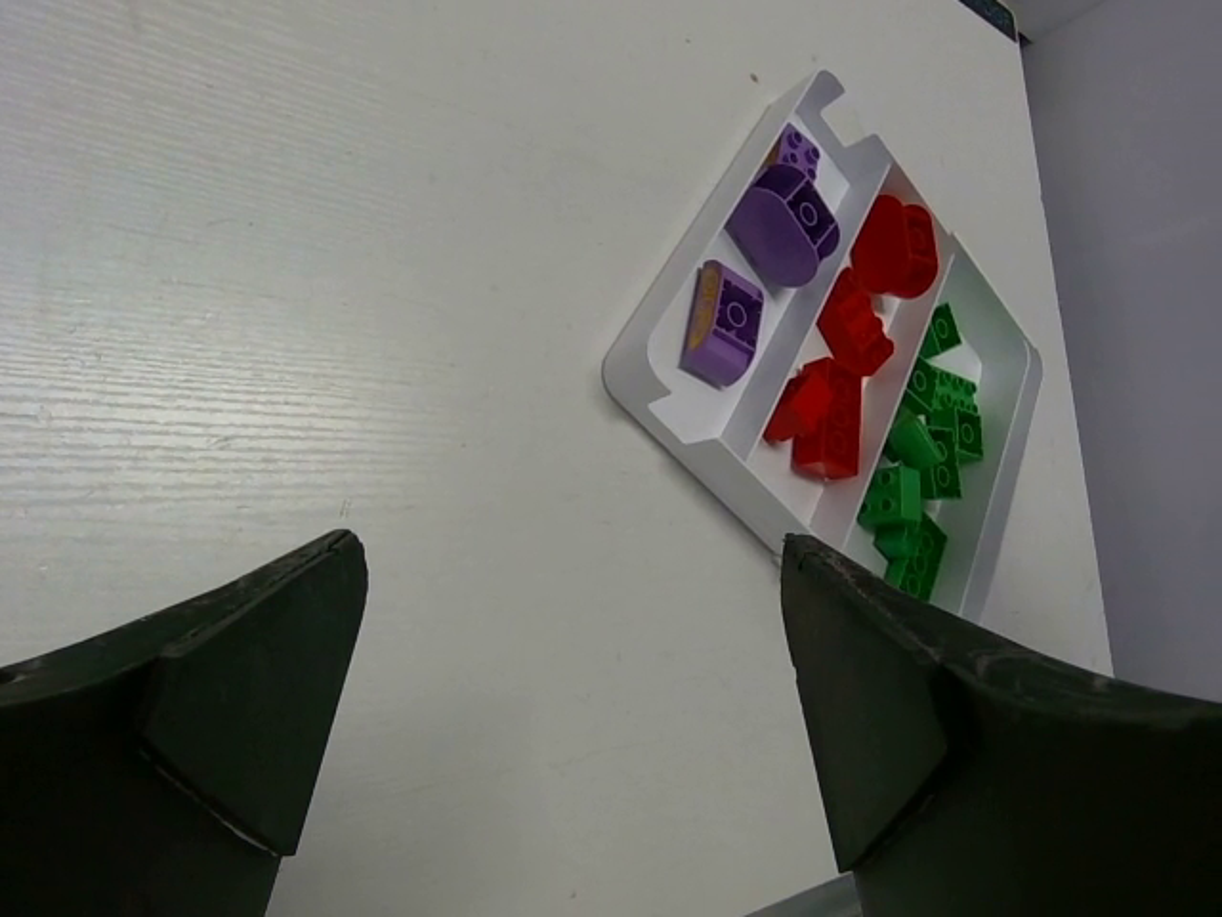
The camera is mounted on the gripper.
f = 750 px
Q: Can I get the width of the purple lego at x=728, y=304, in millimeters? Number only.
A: 37
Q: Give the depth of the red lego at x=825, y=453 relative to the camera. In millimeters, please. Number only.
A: 417
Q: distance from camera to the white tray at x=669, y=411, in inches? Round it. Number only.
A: 15
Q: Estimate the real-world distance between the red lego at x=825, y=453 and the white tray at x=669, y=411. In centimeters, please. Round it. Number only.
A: 10
